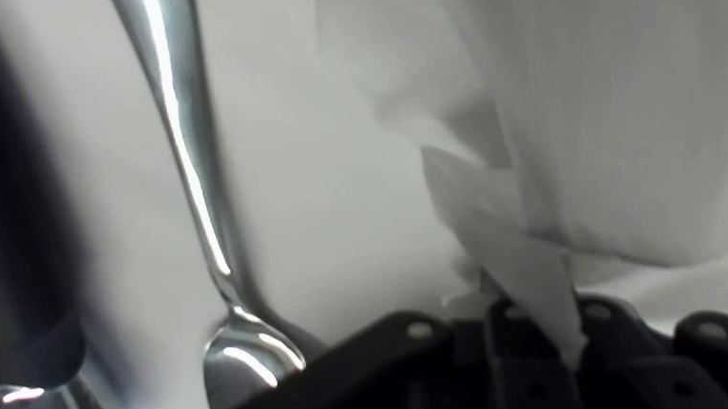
Let me know the depth of the white tissue paper at [658, 71]. Answer in cm.
=> 13.4 centimeters
From this vantage point, how far off is the spoon at [179, 90]? Answer in cm.
=> 15.2 centimeters
Judging from the image, how far is the spoon at [179, 90] from the white tissue paper at [658, 71]? Answer in cm.
=> 9.9 centimeters
Using depth, how far is the point at [36, 164] from the point at [87, 120]? Answer in cm.
=> 2.3 centimeters
Which sits in front relative to the camera, the point at [25, 287] or the point at [668, 261]?
=> The point at [668, 261]
For the log: distance between the point at [668, 261] and the point at [158, 401]? Answer in cm.
=> 17.3 centimeters
